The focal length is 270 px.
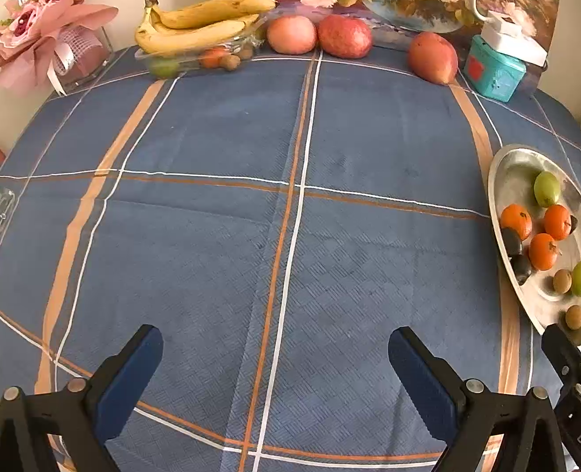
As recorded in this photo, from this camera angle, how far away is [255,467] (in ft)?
0.455

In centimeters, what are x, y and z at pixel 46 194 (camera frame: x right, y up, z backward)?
(-33.3, 6.2, -25.9)

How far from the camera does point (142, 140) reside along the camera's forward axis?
27.8 cm

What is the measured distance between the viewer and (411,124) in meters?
0.264

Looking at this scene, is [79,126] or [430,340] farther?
[79,126]

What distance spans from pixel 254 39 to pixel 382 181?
0.270 meters

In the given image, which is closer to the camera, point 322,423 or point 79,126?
point 322,423

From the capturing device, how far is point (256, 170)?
248 millimetres

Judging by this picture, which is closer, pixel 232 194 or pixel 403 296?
pixel 403 296

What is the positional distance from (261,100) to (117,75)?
0.335 metres

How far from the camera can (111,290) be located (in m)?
0.201

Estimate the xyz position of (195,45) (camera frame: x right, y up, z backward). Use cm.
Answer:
(-12.2, 25.8, -28.3)

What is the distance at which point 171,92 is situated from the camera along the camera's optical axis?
1.038 feet

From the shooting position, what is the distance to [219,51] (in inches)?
11.74

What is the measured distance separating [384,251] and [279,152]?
13.5 cm

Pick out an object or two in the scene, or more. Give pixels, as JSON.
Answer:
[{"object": "pink bouquet", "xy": [47, 37]}, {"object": "plate", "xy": [512, 170]}]

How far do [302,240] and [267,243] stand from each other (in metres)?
0.029

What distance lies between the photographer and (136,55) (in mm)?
295
